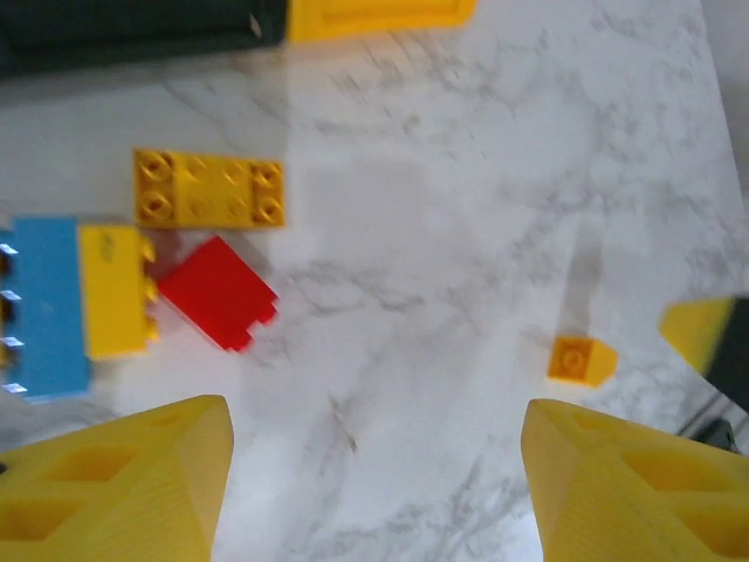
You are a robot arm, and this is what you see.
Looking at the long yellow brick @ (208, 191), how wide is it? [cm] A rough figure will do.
That'd be about 3 centimeters.
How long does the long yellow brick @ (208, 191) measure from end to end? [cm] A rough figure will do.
Best guess, 6 centimeters.
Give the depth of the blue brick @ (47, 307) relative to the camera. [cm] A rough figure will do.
16 centimeters or so.
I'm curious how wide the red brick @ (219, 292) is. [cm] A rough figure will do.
Looks like 4 centimeters.
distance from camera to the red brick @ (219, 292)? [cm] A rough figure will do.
19 centimeters or so.
